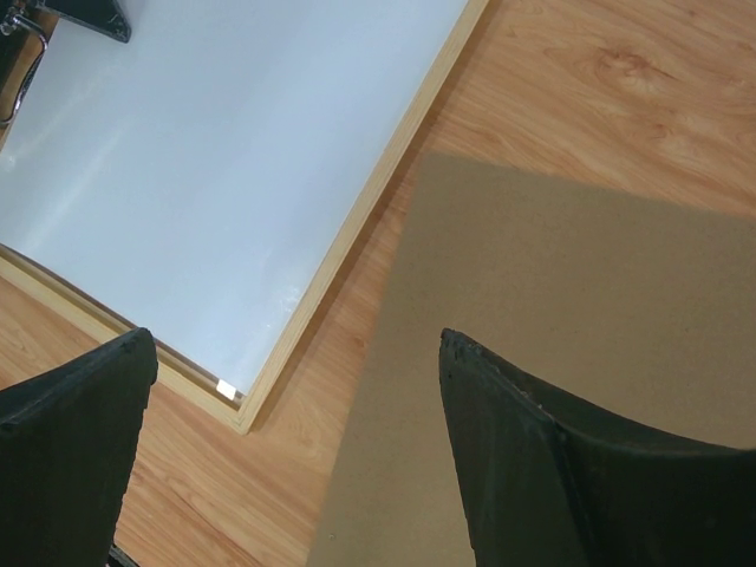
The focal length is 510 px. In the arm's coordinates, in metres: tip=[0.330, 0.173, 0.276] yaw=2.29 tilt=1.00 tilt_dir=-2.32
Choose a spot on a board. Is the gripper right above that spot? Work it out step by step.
Board: at (175, 195)
Spot straight below the gripper: (360, 340)
Gap right in the picture ≈ -0.160 m
Gap up in the picture ≈ 0.125 m
Picture right, in the arm's axes = (cos(yaw), sin(yaw)) = (cos(2.29), sin(2.29)) = (-0.659, 0.752)
Picture up, in the arm's axes = (-sin(yaw), cos(yaw)) = (-0.752, -0.659)
Move = gap right × picture right + gap up × picture up = -0.160 × (-0.659, 0.752) + 0.125 × (-0.752, -0.659) = (0.011, -0.203) m
New position = tip + move = (0.330, 0.173) + (0.011, -0.203) = (0.341, -0.030) m
Distance to move = √(0.011² + (-0.203)²) = 0.203 m
Lined up (within 0.02 m)? 0.203 ≥ 0.02, so no
